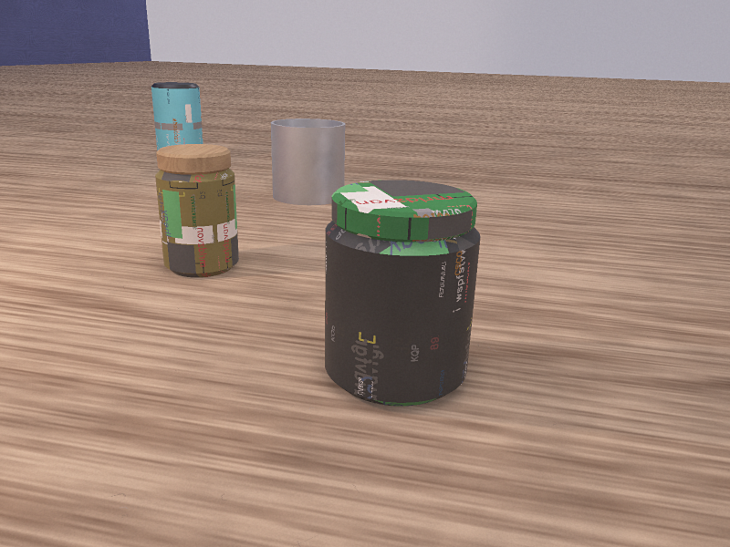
Let me know the depth of the can at (177, 113). Answer in millimetres. Number only.
Answer: 844
Let me know the depth of the jar at (197, 210). Answer in millimetres. Number only.
Answer: 463
Let me know the depth of the mug at (307, 159). Answer in millimetres. Number only.
Answer: 697
